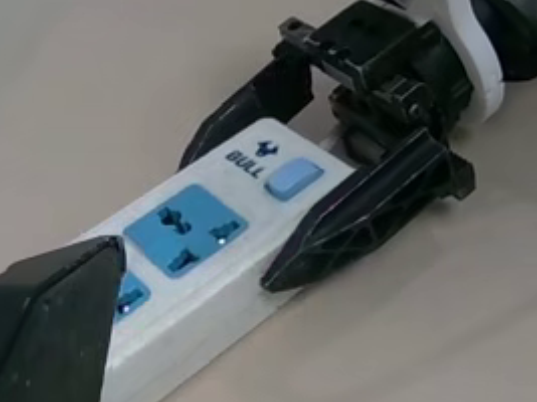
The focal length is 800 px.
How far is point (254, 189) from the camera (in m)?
0.304
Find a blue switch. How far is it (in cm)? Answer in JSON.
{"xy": [298, 171], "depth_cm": 30.4}
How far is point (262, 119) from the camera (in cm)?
34.3
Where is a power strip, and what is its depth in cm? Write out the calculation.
Position in the image: (206, 232)
Edge pixels: (139, 200), (243, 335)
Span in pixels = sqrt((243 - 139)^2 + (335 - 200)^2) = 170 px
Actual span: about 6.7 cm
Distance from the camera = focal length * actual span / span in pixels = 800 * 6.7 / 170 = 31.5 cm
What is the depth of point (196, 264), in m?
0.282
